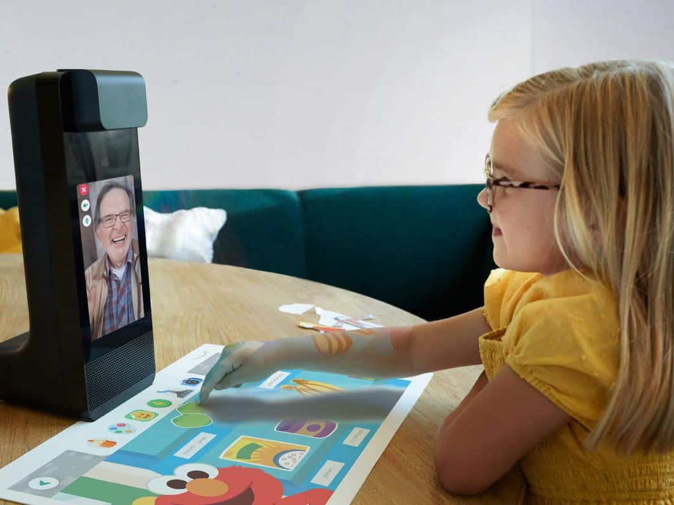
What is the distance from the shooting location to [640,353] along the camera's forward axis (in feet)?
2.18

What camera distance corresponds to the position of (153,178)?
275cm

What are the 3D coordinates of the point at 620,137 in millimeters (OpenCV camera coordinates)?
(262, -106, 670)

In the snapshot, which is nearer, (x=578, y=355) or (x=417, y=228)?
(x=578, y=355)

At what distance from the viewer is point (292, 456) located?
751 mm

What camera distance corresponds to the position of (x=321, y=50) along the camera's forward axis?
269cm

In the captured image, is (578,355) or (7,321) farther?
(7,321)

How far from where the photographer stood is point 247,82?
2704 mm

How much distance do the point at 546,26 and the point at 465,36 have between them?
1.00ft

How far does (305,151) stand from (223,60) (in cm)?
46

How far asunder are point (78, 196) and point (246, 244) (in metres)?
1.83

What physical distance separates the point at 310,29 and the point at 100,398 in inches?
82.8

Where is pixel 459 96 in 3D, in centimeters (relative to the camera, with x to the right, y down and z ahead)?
(47, -60, 277)

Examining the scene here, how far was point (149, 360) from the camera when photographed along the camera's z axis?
931 mm

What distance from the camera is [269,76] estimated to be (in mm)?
2706

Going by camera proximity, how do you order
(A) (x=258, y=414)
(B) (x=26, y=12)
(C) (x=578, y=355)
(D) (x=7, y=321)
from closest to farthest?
(C) (x=578, y=355) → (A) (x=258, y=414) → (D) (x=7, y=321) → (B) (x=26, y=12)

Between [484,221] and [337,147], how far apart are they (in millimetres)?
629

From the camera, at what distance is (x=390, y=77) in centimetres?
273

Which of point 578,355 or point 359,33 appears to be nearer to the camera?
point 578,355

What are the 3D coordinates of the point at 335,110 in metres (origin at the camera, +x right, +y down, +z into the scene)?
(-0.01, -0.54, 2.75)

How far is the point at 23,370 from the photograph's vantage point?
2.79 feet

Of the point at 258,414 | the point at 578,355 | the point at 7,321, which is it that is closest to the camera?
the point at 578,355

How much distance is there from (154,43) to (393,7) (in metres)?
0.90
